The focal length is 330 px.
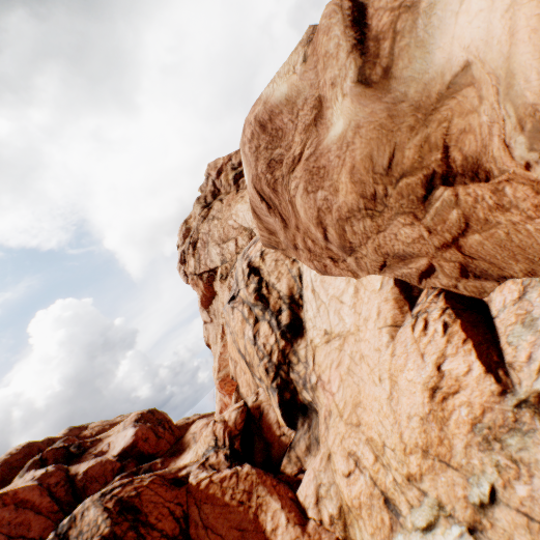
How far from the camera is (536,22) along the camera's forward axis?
493 centimetres

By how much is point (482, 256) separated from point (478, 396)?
287 cm

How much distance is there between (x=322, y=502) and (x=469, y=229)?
8.27 metres

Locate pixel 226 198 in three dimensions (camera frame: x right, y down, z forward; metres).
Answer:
(-4.47, -7.30, 33.66)

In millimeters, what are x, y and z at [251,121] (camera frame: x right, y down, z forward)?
(-761, -5950, 13237)

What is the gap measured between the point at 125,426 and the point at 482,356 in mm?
60883

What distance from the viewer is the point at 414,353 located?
312 inches

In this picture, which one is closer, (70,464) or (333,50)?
(333,50)

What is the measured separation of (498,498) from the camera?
584 cm

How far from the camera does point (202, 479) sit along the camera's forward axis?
11.4 m

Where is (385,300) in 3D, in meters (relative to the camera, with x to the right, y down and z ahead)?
(3.25, 0.85, 9.46)

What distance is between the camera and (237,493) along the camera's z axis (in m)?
10.6

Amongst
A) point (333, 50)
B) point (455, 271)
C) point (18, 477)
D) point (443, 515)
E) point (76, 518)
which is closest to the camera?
point (443, 515)

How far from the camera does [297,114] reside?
11.3 metres

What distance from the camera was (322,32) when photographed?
9085 millimetres

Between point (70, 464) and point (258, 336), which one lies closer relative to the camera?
point (258, 336)

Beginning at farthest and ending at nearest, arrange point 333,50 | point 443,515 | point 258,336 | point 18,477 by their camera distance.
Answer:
point 18,477, point 258,336, point 333,50, point 443,515

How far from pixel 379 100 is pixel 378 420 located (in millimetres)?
7967

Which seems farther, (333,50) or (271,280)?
(271,280)

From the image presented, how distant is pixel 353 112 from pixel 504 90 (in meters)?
3.59

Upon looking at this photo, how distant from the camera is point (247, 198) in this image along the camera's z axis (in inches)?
1215

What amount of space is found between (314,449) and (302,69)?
12.8 m

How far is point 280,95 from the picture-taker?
11.5 m
